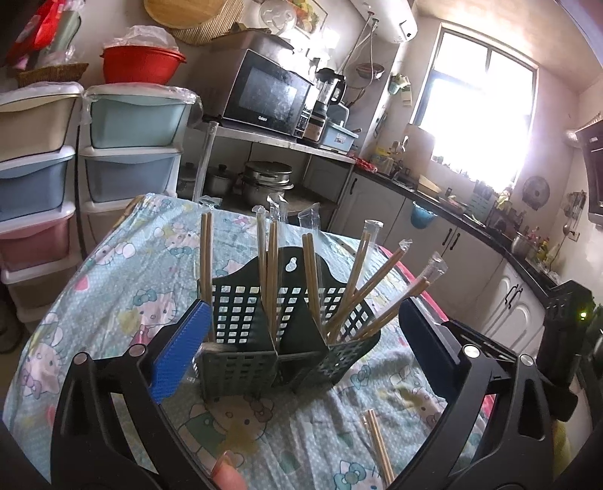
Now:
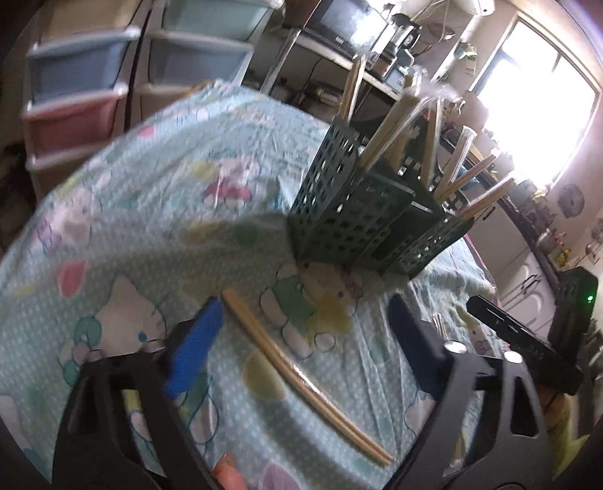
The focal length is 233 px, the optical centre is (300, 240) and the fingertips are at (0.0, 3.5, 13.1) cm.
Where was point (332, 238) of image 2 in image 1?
[224, 384]
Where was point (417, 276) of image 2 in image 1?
[341, 380]
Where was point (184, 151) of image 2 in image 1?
[113, 300]
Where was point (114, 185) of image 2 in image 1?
[66, 341]
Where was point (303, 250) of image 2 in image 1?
[207, 393]
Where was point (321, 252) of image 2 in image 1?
[223, 392]
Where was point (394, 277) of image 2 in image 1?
[310, 390]
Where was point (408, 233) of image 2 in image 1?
[300, 366]
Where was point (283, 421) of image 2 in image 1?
out of view
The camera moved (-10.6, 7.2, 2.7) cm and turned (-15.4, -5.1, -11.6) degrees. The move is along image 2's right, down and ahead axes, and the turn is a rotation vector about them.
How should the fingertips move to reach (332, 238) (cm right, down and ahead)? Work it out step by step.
Same point in image 1: (224, 384)
Lens distortion: too large to triangulate
Depth by eye ≈ 19.9 cm
Right of the camera = (x − centre x) × depth ÷ focal length = (332 − 300) × 19.9 ÷ 233 = 2.7 cm
Down from the camera = (y − centre y) × depth ÷ focal length = (238 − 240) × 19.9 ÷ 233 = -0.2 cm
From the fingertips = (right, down, depth) − fingertips = (2.7, -0.2, 19.9) − (0.0, 3.5, 13.1) = (2.7, -3.7, 6.8) cm
Between the fingers? no
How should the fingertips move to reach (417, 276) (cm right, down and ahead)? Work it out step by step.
Same point in image 1: (341, 380)
Lens distortion: too large to triangulate
Depth by eye ≈ 28.2 cm
Right of the camera ≈ 15.6 cm
Down from the camera ≈ 4.9 cm
From the fingertips = (right, down, depth) − fingertips = (15.6, 4.9, 28.2) − (0.0, 3.5, 13.1) = (15.6, 1.4, 15.1) cm
Between the fingers? no
